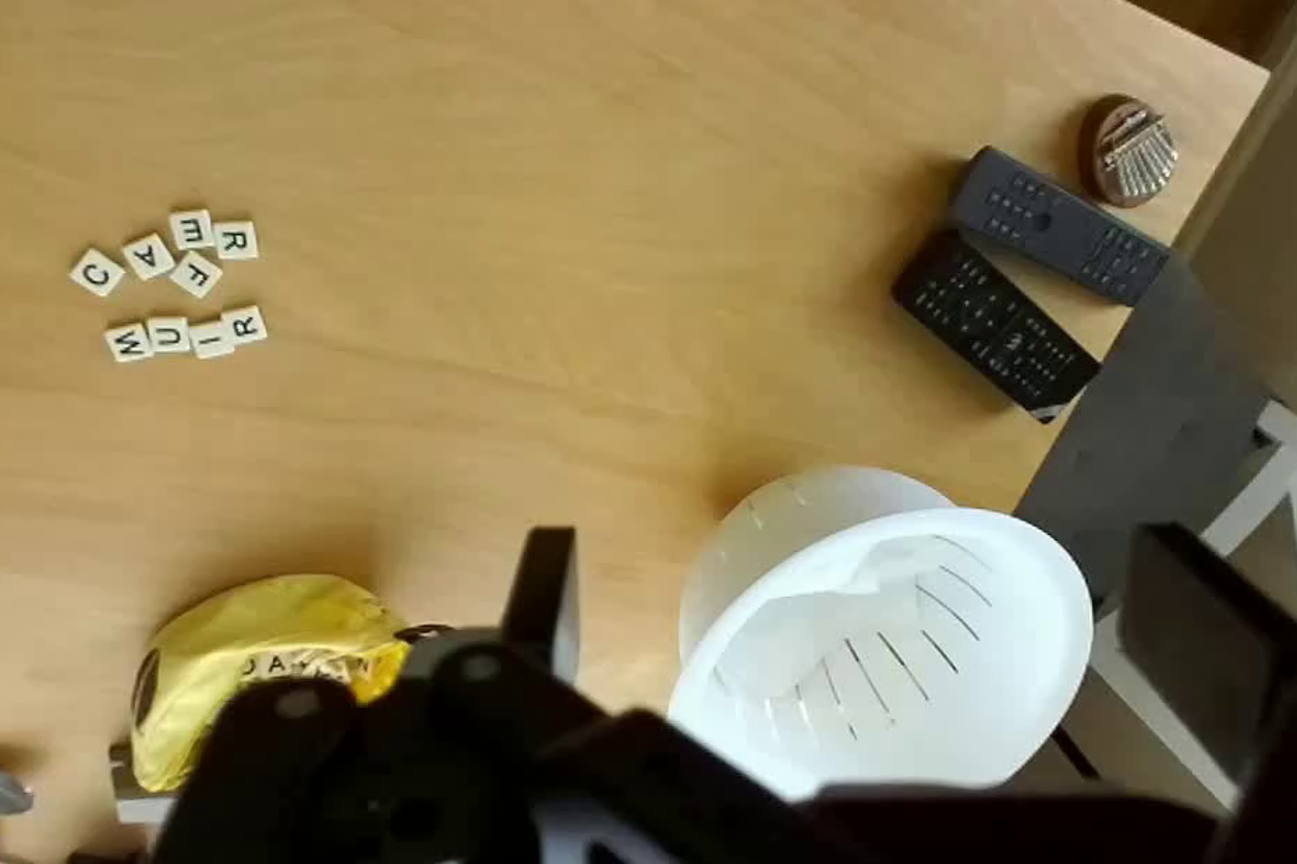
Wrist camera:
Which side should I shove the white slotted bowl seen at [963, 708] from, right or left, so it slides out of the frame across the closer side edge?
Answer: left
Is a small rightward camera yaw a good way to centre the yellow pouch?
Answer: no
